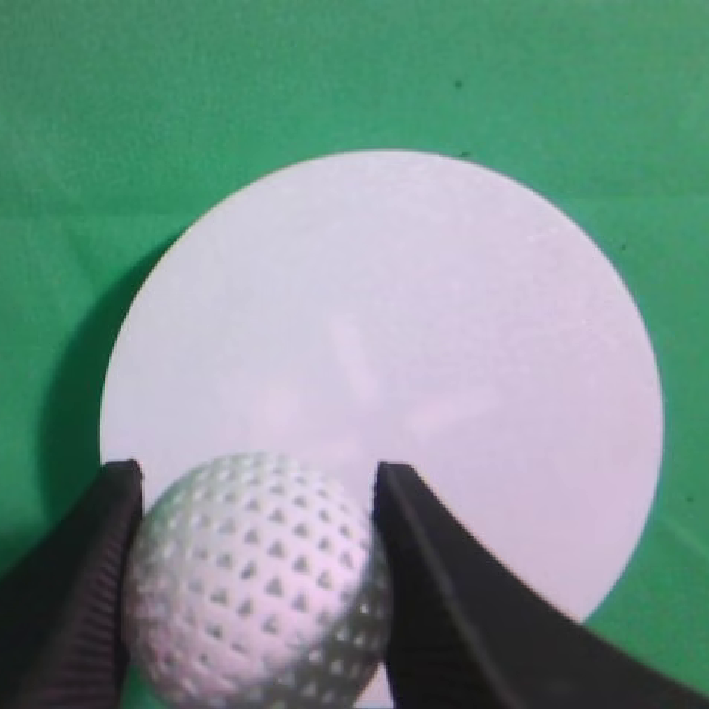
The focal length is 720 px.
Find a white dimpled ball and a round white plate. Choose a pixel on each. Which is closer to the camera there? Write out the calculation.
White dimpled ball: pixel (257, 606), depth ≈ 8.9 cm
Round white plate: pixel (375, 306), depth ≈ 15.9 cm
Depths: 8.9 < 15.9
Closer: white dimpled ball
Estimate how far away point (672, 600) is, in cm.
16.1
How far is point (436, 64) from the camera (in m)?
0.165
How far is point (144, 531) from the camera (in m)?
0.098
